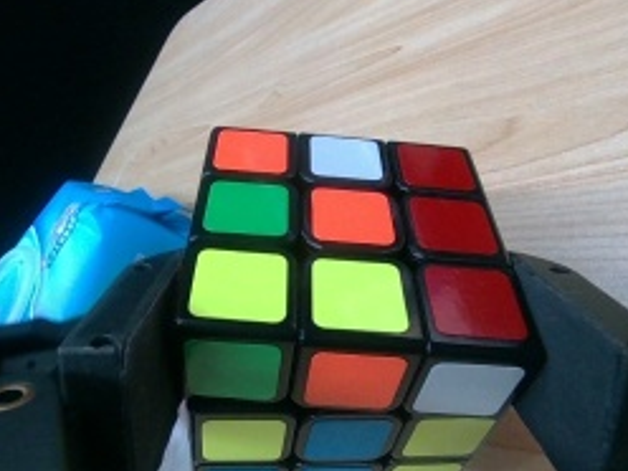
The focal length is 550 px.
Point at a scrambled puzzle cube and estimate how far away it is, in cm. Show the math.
Position in the image: (360, 340)
Endpoints: (178, 315), (527, 315)
Apparent span = 527 - 178 = 349 px
True span ≈ 5.2 cm
Distance from the camera = focal length · true span / apparent span = 550 · 5.2 / 349 = 8.2 cm
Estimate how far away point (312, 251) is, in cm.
8.8
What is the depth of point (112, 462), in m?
0.07
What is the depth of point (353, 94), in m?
0.27
